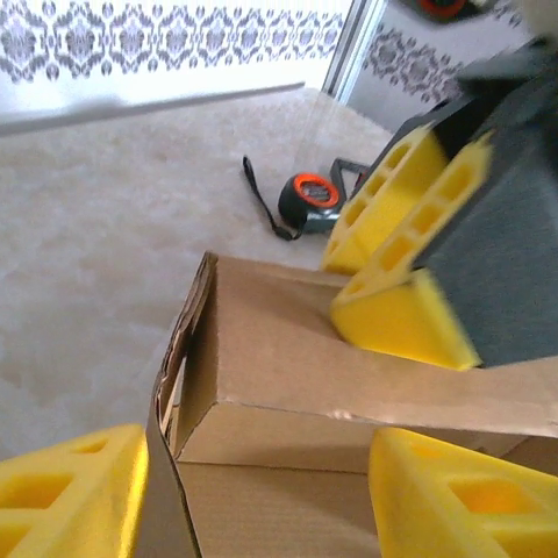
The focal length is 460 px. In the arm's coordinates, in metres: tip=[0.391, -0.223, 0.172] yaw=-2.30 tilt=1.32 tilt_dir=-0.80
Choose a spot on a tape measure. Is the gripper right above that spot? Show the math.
Tape measure: at (309, 195)
Where the gripper would land: below the image
Gap right in the image ≈ 0.077 m
Gap up in the image ≈ 0.314 m
Image right, in the arm's axes = (cos(yaw), sin(yaw)) = (cos(-2.30), sin(-2.30)) = (-0.666, -0.746)
Image up, in the arm's axes = (-sin(yaw), cos(yaw)) = (0.746, -0.666)
Move = gap right × image right + gap up × image up = 0.077 × (-0.666, -0.746) + 0.314 × (0.746, -0.666) = (0.183, -0.267) m
Target = tip + move = (0.391, -0.223) + (0.183, -0.267) = (0.574, -0.490) m
Distance to move = √(0.183² + (-0.267)²) = 0.324 m
Lined up (within 0.02 m)? 0.324 ≥ 0.02, so no
